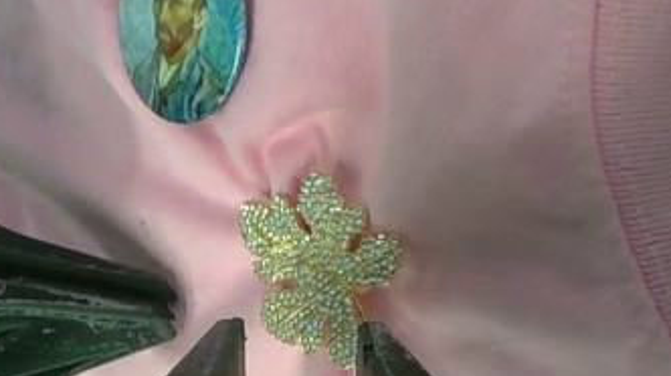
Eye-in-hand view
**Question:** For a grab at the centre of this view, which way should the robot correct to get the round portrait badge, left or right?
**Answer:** Left.

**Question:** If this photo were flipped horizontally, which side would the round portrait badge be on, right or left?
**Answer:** Right.

